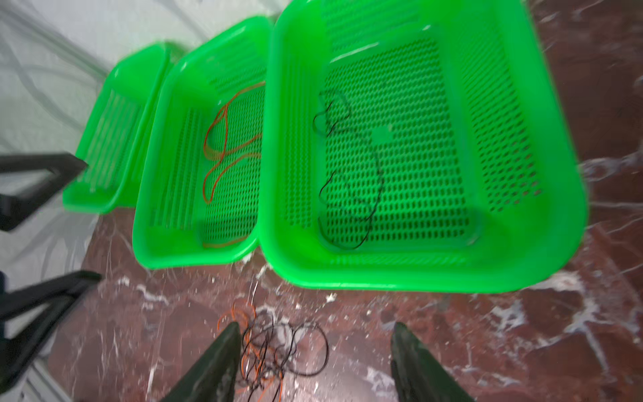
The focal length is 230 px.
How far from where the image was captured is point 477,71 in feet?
0.83

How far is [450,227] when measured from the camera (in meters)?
0.26

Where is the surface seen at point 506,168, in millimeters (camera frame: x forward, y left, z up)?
(210, -180, 30)

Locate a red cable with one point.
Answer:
(223,139)

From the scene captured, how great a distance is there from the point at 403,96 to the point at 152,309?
56.7 cm

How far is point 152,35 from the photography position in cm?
51.5

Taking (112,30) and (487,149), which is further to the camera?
(112,30)

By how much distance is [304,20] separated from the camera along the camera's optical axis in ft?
1.10

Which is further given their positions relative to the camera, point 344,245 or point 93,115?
point 93,115

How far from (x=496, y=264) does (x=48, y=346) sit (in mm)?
1001

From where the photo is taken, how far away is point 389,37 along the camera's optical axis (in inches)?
13.71

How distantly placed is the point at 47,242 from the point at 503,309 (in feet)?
3.14

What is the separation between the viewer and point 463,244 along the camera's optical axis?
0.818ft

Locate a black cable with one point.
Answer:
(382, 180)

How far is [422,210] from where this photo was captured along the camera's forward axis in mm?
273

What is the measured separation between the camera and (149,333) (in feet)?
1.41

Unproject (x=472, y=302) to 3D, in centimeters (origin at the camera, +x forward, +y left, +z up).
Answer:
(23.8, -16.8, -9.8)

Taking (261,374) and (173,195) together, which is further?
(173,195)

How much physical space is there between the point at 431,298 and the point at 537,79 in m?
0.21
